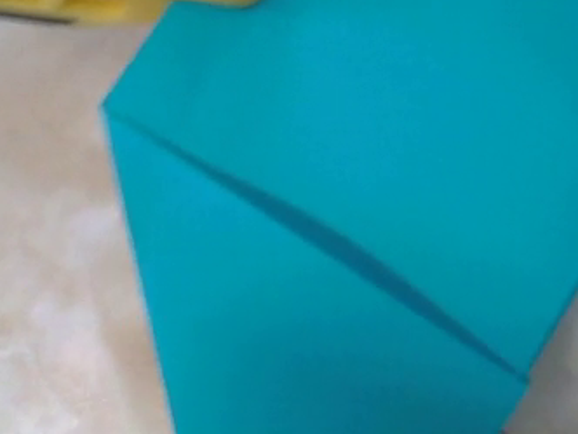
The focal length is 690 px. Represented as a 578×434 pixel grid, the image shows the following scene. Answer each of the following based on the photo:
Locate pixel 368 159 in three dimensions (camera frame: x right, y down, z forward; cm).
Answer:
(1.5, -1.1, 12.9)

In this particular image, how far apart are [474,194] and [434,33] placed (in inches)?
1.24

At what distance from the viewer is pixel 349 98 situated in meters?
0.130

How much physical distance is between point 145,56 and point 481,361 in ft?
0.280

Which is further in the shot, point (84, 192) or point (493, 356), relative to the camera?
point (84, 192)

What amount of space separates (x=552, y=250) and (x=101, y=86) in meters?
0.124

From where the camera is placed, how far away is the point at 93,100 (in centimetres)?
18.7

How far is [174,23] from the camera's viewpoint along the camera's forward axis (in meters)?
0.133

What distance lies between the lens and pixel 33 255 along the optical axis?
177 millimetres

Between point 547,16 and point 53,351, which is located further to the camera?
point 53,351

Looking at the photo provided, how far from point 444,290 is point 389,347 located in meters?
0.015

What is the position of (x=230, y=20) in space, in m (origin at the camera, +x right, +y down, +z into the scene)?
(-0.011, -0.038, 0.133)

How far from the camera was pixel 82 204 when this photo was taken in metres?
0.178

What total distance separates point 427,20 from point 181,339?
0.076 m

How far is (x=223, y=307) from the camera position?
0.421 ft

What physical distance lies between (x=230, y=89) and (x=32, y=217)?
0.258 feet

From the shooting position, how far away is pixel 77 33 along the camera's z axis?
0.195 metres

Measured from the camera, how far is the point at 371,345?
0.125 meters

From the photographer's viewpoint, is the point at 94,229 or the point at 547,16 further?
the point at 94,229

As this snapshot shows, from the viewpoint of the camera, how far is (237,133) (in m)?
0.130

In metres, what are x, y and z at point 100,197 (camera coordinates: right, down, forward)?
(-0.049, -0.005, 0.178)
